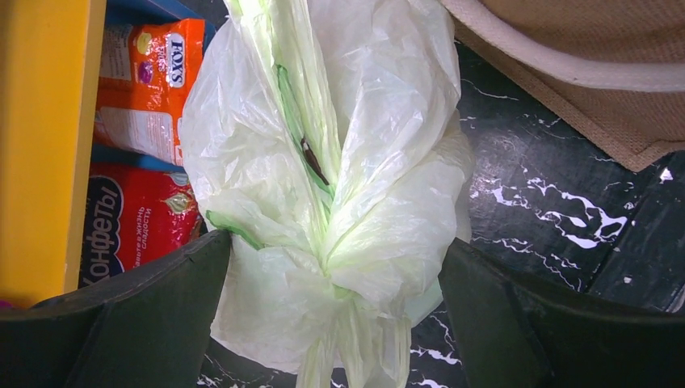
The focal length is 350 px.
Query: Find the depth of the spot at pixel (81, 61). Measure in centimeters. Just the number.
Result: 21.7
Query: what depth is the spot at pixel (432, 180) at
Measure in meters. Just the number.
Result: 0.129
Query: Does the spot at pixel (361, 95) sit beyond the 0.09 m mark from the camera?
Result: Yes
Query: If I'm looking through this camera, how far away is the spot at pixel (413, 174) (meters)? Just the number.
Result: 0.128
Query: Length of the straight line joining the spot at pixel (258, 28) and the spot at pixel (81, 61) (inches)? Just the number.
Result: 6.6
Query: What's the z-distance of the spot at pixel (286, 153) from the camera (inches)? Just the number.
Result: 5.2
